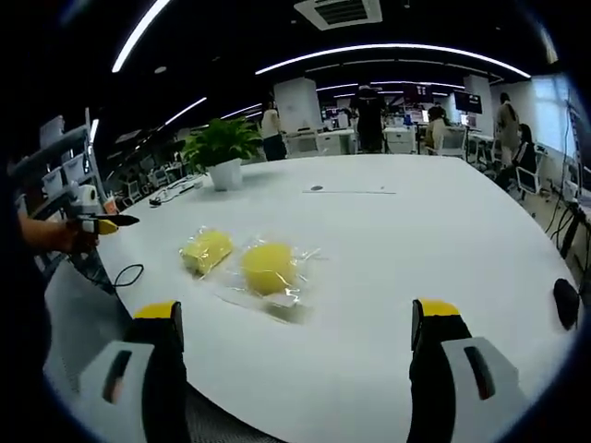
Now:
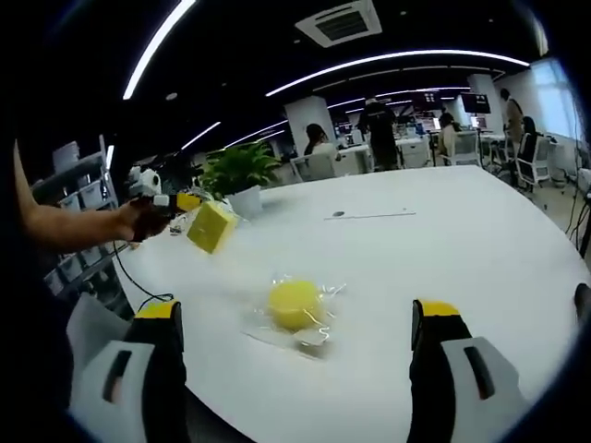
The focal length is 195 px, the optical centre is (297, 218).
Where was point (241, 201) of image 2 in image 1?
[221, 173]
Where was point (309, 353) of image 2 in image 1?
[280, 317]
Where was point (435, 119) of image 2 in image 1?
[424, 112]
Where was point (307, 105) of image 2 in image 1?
[296, 86]
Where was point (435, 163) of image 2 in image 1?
[420, 154]
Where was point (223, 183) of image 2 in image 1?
[204, 153]
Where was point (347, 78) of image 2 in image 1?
[341, 63]
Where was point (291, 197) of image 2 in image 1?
[271, 171]
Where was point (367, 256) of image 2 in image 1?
[343, 226]
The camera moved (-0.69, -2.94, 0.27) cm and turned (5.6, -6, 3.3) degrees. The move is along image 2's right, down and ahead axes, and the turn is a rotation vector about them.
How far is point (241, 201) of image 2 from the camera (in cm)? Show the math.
Match in image 1: (221, 173)
Lens distortion: small
Corrected for the turn = (221, 173) rotated by (-5.6, 6, -3.3) degrees = (243, 198)
Parallax in y = 198 − 201 = -3 px, too small to triangulate
Depth by eye ≈ 82.2 cm
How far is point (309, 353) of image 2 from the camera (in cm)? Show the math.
Match in image 1: (280, 317)
Lens distortion: too large to triangulate
Depth by eye ≈ 20.6 cm
